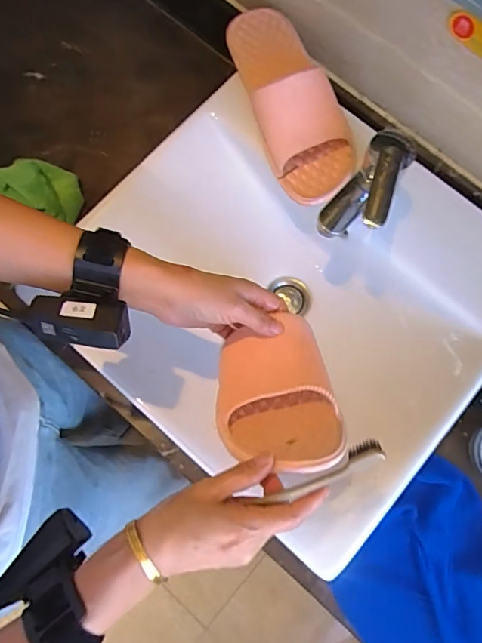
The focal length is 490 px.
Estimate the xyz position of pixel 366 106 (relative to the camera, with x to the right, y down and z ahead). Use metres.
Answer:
(0.167, -0.287, 0.638)

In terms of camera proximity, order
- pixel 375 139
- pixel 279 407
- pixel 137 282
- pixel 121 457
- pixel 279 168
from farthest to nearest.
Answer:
pixel 121 457
pixel 279 168
pixel 375 139
pixel 279 407
pixel 137 282

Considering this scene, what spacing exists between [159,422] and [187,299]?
0.620 feet

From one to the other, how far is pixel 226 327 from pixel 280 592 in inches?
40.97

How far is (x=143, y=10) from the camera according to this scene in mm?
784

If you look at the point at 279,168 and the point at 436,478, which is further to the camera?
the point at 436,478

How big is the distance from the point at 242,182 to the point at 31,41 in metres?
0.466

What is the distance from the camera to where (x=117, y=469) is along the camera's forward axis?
65.5cm

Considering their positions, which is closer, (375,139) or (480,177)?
(375,139)

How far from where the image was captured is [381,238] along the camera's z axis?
575 millimetres

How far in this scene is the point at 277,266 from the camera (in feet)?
2.165

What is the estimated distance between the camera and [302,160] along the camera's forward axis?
57.0 cm

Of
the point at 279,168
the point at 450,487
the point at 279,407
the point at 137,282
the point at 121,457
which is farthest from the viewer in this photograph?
the point at 121,457

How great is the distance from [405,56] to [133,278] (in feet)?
1.358

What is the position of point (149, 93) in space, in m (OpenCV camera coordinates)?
(-0.139, -0.347, 0.734)

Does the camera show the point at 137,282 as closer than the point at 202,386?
Yes

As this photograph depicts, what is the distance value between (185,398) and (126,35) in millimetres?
584

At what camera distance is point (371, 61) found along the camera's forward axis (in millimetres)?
574

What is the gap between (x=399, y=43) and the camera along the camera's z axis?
0.532m

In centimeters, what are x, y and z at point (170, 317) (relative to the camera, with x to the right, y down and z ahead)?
(-5.7, -0.4, 40.0)

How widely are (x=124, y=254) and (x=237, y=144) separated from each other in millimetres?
292

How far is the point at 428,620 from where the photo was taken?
0.577m

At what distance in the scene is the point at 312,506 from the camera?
0.353m
